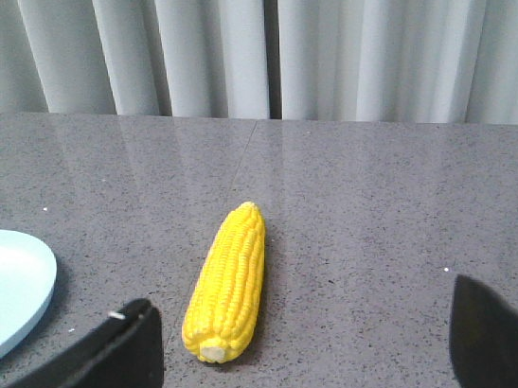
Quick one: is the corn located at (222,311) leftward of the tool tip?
Yes
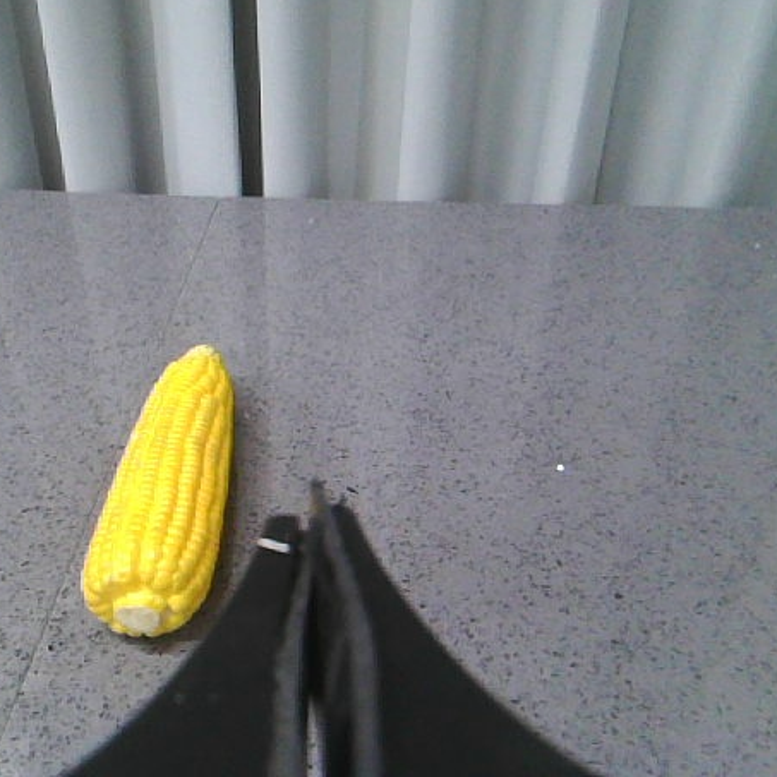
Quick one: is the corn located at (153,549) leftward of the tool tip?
Yes
